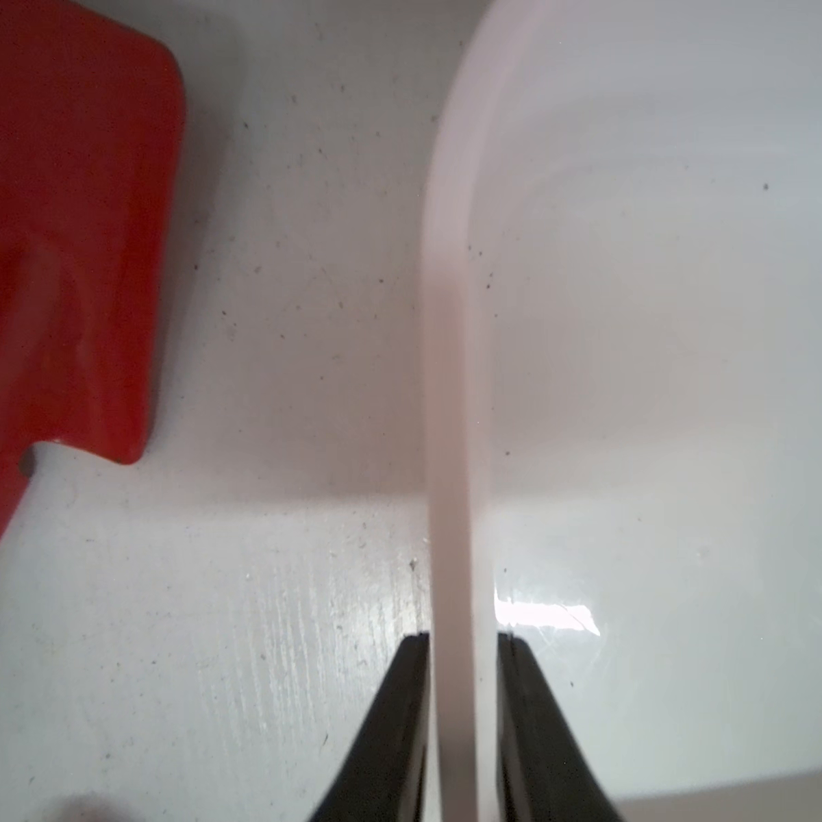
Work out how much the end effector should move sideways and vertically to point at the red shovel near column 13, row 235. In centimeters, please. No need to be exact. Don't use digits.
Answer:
ten centimetres to the left, seven centimetres up
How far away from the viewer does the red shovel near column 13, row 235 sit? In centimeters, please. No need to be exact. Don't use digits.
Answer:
eleven centimetres
